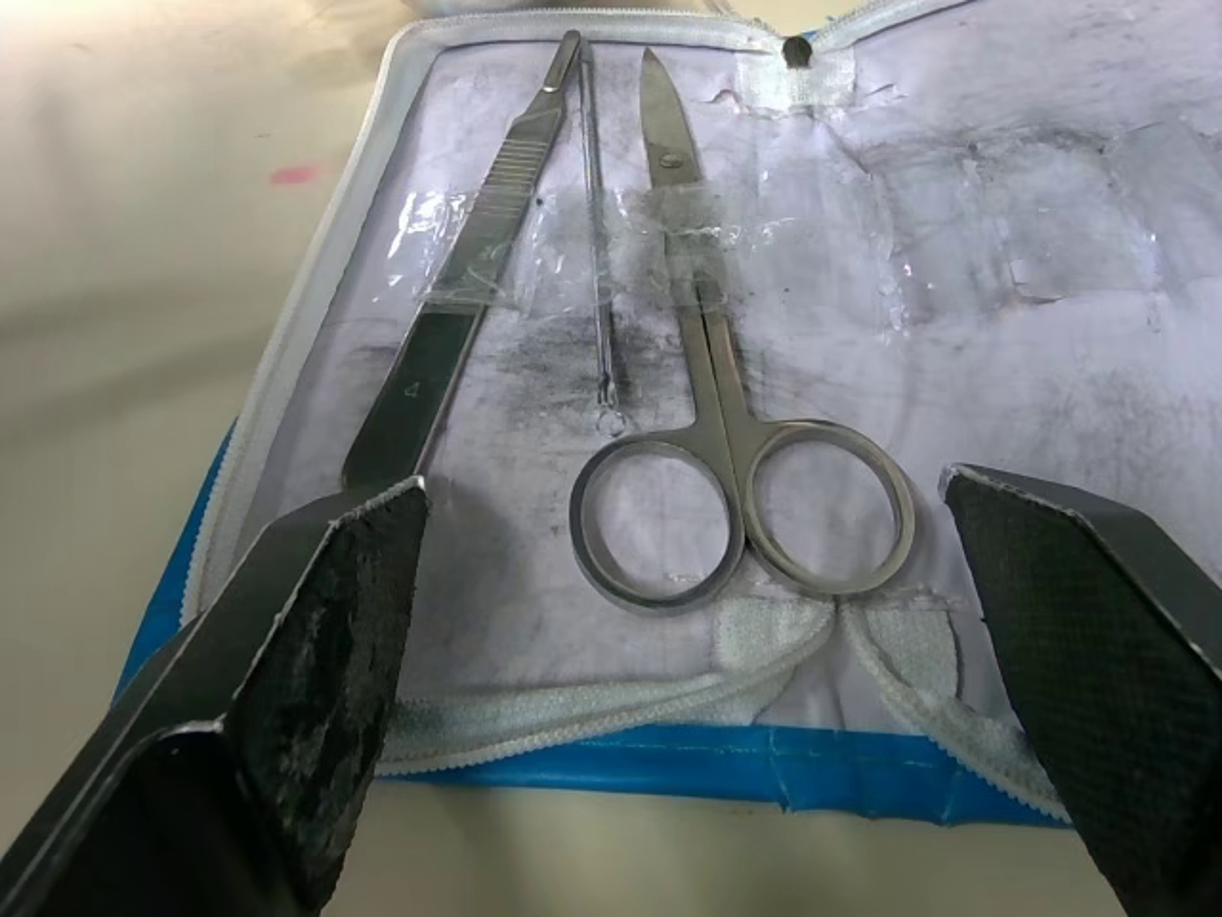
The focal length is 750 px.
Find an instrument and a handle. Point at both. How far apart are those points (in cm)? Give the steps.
Instrument: pixel (728, 444), depth ~ 10.3 cm
Handle: pixel (680, 444), depth ~ 10.3 cm
Difference across the image ~ 0.7 cm
Depth difference = 10.3 - 10.3 = 0.0 cm
Straight-line distance = sqrt(difference across the image**2 + depth difference**2) = sqrt(0.7**2 + 0.0**2) = 0.7 cm
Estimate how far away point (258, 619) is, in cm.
6.1
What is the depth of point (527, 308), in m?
0.119
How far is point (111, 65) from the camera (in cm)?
17.8
